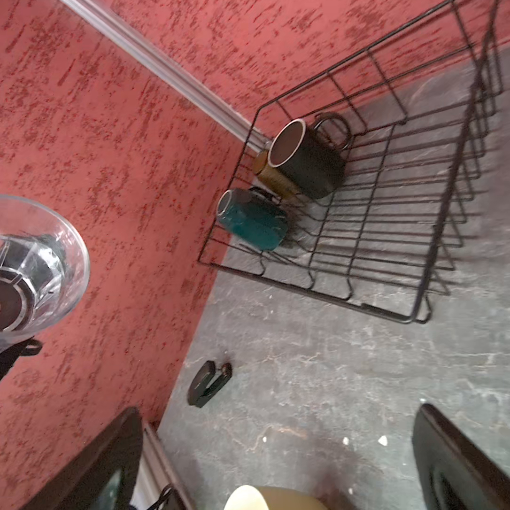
Question: From the tips of the fingers, how far forward along the approach axis is the black mug @ (x=308, y=161), in centimetres? Leave out the unit.
Answer: 41.8

Question: Do I correct left or right to get aligned with the black mug @ (x=308, y=161)?
Answer: right

